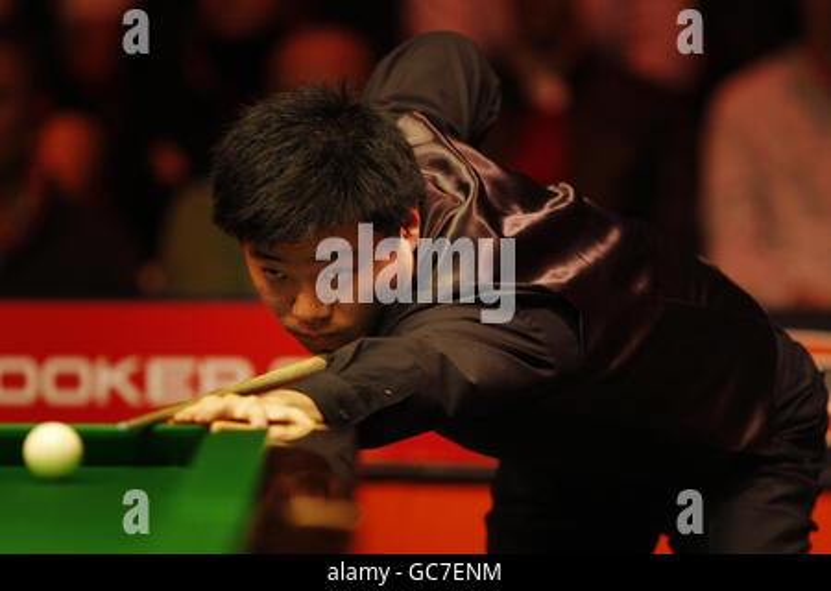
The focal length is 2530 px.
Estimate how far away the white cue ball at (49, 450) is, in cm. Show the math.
Edges: (22, 450), (83, 450)
Real size ~ 10.2 cm
Size in the image = 83 - 22 = 61 px
Distance from the camera = focal length * real size / size in the image = 2530 * 10.2 / 61 = 423.0 cm
